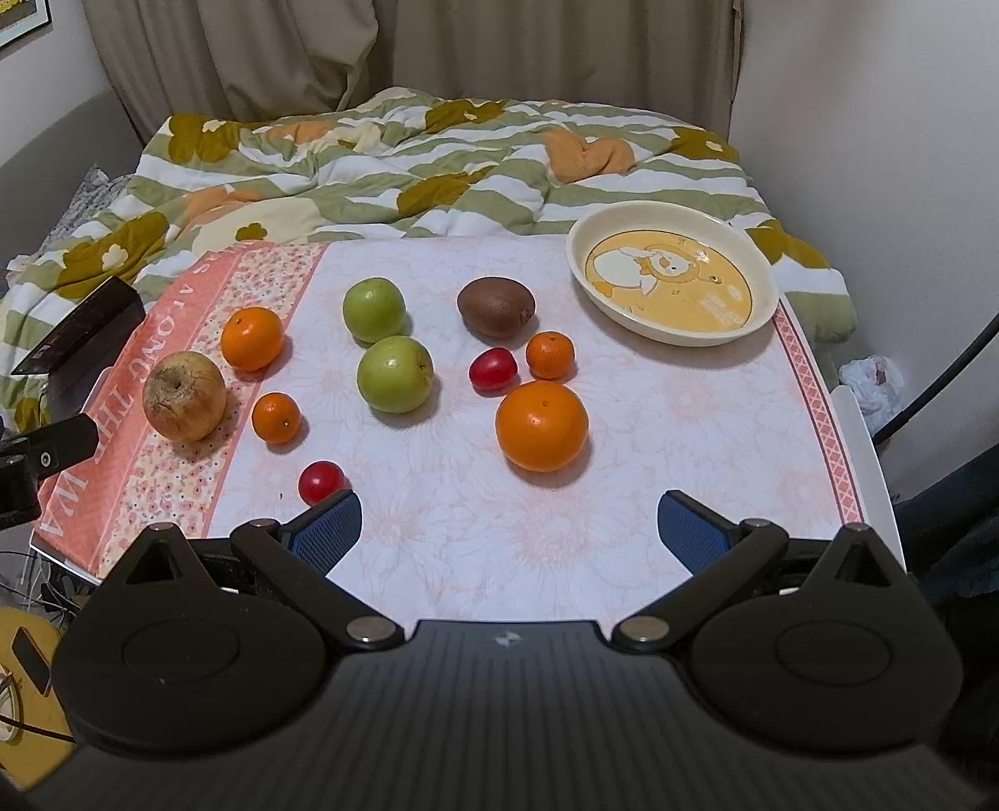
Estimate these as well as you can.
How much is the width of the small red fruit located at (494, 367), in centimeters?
3.6 cm
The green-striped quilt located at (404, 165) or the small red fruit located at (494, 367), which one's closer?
the small red fruit
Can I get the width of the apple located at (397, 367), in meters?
0.053 m
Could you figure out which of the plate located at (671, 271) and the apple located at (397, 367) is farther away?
the plate
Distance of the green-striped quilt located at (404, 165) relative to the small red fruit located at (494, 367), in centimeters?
83.0 cm
